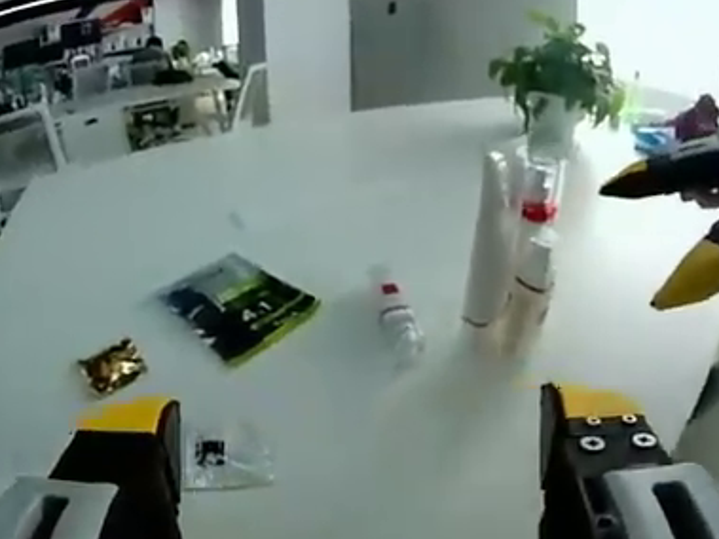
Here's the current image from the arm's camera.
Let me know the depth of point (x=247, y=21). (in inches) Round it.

Somewhere near 100 inches.

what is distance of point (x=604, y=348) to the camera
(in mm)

That's 338 millimeters.

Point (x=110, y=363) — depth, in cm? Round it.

Close to 32 centimeters.

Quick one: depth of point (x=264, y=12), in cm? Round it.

The depth is 231 centimeters.

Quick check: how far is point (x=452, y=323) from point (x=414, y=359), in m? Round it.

It comes to 0.06 meters.

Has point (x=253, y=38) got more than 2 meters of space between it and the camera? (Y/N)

Y.

